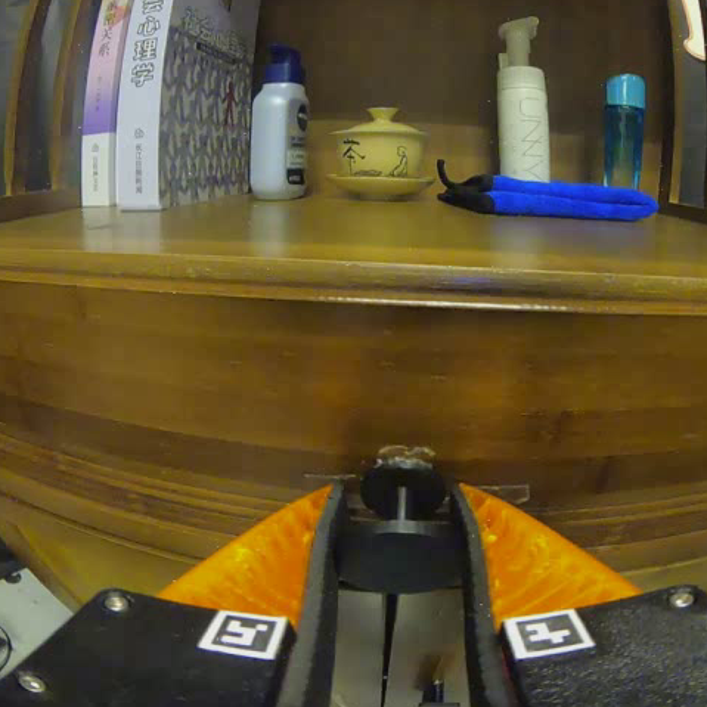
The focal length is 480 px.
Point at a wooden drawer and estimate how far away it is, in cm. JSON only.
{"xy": [148, 411], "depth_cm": 14.7}
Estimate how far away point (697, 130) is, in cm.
37.9
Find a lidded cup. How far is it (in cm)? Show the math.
Pixel: (378, 145)
Endpoints: (337, 153), (422, 153)
Size in the image = 422 - 337 = 85 px
Real size ≈ 6.5 cm
Depth = focal length · real size / size in the image = 480 · 6.5 / 85 = 36.7 cm
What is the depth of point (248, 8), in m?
0.346
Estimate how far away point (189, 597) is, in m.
0.074
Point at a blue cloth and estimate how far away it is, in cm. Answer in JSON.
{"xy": [552, 195], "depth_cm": 30.6}
